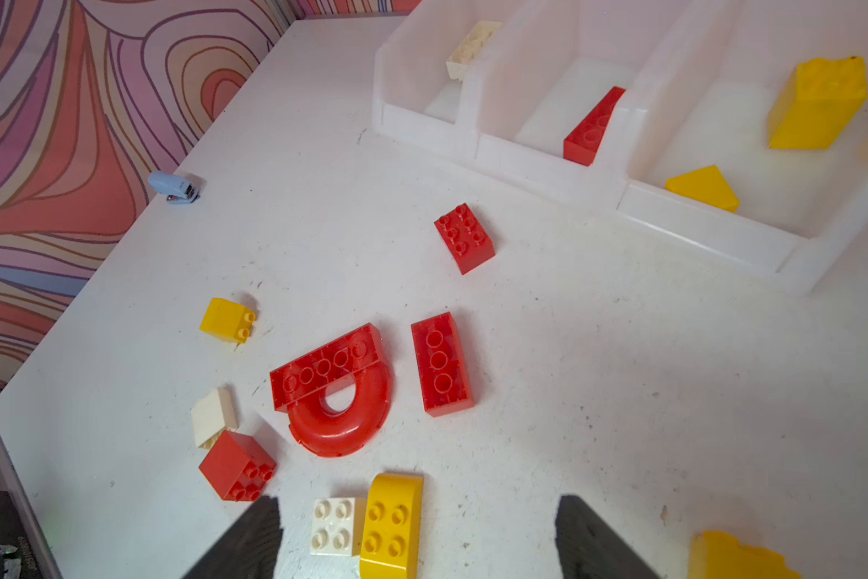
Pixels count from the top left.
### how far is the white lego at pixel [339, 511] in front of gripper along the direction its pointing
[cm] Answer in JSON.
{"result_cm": 10.5}

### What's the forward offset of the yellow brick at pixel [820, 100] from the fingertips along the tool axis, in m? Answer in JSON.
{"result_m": 0.200}

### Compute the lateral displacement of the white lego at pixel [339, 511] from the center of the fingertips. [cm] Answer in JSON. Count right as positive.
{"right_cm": -5.3}

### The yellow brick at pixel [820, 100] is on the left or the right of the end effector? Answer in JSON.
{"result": "right"}

